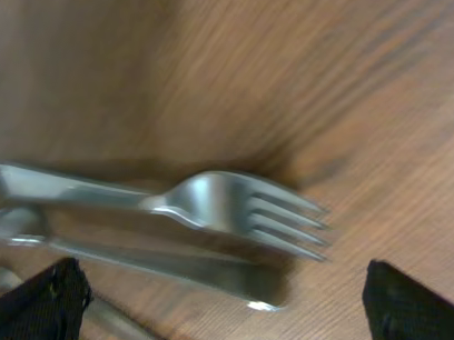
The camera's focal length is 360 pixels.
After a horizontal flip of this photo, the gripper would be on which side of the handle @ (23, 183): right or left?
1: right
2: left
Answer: 2: left
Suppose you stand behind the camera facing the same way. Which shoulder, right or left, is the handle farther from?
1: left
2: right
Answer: 2: right
